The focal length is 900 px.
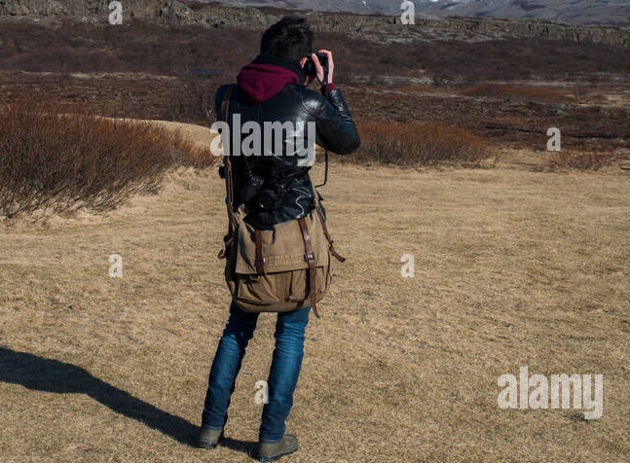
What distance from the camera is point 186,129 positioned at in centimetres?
1811

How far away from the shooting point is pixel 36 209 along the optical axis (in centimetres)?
1079

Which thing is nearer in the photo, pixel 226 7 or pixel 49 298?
pixel 49 298

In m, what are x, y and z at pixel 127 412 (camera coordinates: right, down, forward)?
(-0.99, 0.95, 4.72)

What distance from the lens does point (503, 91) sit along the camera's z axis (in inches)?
1563

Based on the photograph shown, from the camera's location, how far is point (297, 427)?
181 inches

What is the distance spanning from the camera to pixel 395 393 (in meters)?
5.20

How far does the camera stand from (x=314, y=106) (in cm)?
363

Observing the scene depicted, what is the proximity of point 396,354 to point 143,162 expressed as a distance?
7.67m

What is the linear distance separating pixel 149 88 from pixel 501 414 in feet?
104

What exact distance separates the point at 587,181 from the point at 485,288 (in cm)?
956

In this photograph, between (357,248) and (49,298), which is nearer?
(49,298)

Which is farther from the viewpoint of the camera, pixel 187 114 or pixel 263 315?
pixel 187 114

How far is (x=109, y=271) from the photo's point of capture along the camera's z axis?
26.0ft

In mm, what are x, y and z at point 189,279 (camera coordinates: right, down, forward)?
(-1095, 417, 7782)

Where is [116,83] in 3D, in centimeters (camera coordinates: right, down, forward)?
(-835, -624, 3705)

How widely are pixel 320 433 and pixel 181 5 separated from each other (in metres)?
62.6

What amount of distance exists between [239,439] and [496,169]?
1460 centimetres

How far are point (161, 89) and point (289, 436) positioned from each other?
104 ft

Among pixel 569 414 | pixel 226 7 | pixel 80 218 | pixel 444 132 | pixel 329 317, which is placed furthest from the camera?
pixel 226 7

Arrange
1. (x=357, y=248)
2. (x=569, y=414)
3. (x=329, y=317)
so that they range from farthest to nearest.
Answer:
(x=357, y=248), (x=329, y=317), (x=569, y=414)

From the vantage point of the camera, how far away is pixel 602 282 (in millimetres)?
7977

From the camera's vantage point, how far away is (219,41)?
181 feet
